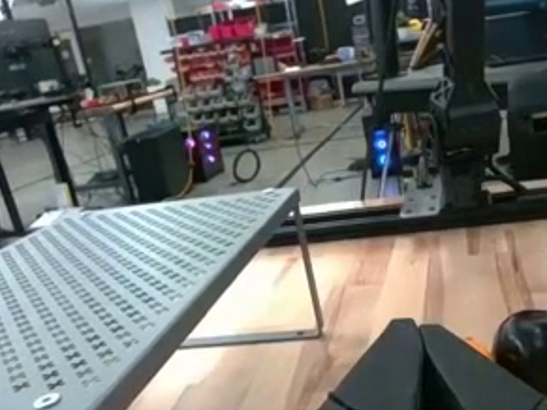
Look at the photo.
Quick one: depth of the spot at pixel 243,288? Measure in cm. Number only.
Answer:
67.9
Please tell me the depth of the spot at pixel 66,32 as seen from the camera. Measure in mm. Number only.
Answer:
4690
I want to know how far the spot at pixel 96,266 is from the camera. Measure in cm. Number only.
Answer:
40.6
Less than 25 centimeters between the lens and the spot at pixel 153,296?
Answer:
No.
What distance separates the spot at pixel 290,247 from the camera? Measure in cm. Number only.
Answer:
75.2
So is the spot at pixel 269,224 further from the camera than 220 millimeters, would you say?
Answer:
Yes.
